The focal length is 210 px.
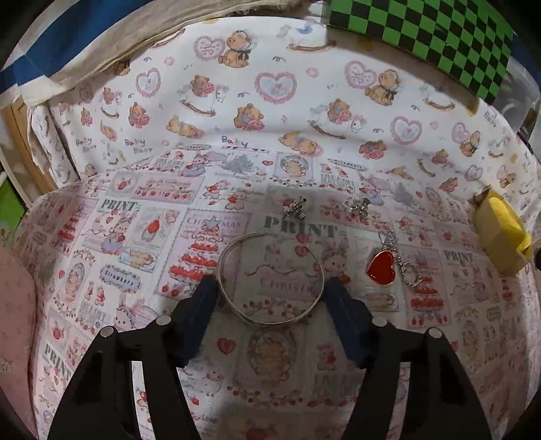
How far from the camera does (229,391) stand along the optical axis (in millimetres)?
85

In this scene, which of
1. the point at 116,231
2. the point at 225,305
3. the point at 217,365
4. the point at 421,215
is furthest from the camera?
the point at 421,215

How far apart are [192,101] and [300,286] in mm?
194

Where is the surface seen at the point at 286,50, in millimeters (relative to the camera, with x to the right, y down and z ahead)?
(14, -142, 124)

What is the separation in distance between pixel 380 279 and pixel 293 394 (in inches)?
3.70

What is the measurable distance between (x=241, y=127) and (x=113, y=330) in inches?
7.80

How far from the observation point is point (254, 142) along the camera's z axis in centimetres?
20.9

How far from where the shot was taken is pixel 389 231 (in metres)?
0.156

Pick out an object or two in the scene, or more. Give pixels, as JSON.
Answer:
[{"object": "silver bangle", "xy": [270, 278]}]

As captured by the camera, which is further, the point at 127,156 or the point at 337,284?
the point at 127,156

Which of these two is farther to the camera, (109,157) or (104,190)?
(109,157)

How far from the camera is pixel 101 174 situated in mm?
188

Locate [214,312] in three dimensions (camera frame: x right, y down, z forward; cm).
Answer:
(-3.2, 5.1, 11.2)

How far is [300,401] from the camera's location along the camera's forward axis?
82mm

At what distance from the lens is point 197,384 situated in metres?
0.086

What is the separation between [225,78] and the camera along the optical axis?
15.0 cm

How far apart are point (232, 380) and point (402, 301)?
12.2 cm

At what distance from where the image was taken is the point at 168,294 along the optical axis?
11.7 centimetres
